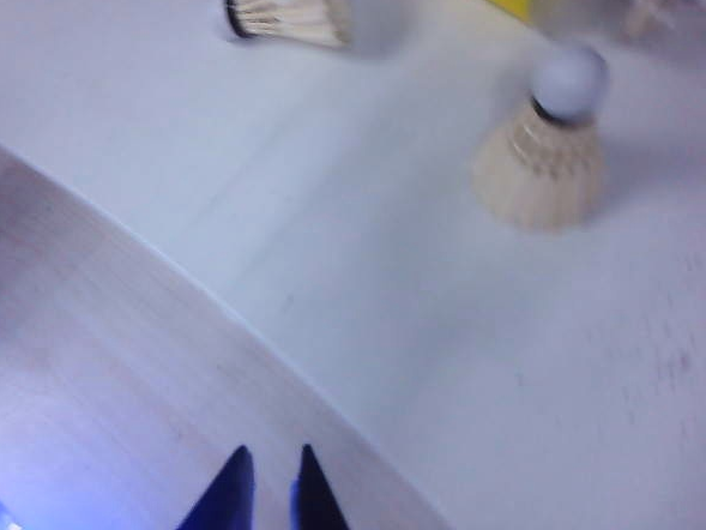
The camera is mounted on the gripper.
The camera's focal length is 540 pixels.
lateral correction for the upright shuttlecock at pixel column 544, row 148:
right
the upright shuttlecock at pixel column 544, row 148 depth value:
23 centimeters
